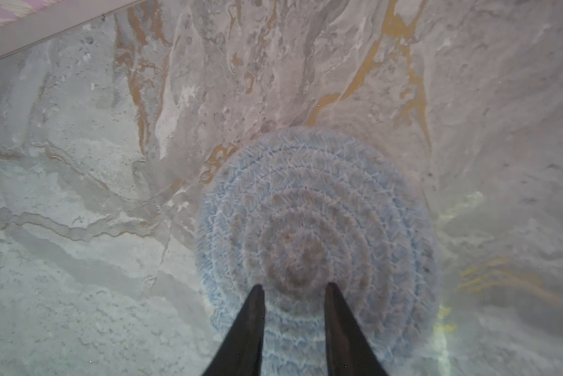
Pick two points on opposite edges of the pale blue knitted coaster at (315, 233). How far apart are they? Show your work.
True span ≈ 10.8 cm
Edges: (196, 253), (437, 253)
Span in the image = 437 − 196 = 241 px
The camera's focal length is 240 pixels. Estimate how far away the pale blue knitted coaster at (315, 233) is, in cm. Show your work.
Distance = focal length × true span ÷ span in the image = 240 × 10.8 ÷ 241 = 10.8 cm
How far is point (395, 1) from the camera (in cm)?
10.1
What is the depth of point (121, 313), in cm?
13.1
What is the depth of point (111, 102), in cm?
13.5
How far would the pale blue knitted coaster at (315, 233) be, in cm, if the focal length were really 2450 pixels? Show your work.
Distance = focal length × true span ÷ span in the image = 2450 × 10.8 ÷ 241 = 109.8 cm
